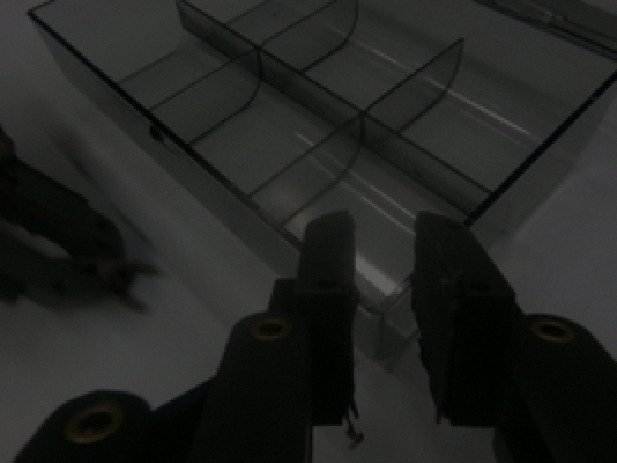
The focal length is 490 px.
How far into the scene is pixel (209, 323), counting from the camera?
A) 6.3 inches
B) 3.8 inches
A)

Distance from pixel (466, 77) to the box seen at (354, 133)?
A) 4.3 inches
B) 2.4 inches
B)

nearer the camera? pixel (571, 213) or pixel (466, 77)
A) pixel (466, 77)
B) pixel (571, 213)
B)

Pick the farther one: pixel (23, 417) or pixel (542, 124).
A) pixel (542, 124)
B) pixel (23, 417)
A)

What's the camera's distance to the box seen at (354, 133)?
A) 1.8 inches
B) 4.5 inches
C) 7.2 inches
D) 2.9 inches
C)

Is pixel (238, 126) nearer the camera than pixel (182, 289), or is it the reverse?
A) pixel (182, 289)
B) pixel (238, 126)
A)

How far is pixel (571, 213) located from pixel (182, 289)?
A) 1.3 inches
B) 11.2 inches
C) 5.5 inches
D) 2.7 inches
C)

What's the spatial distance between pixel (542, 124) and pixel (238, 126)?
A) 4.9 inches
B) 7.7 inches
A)

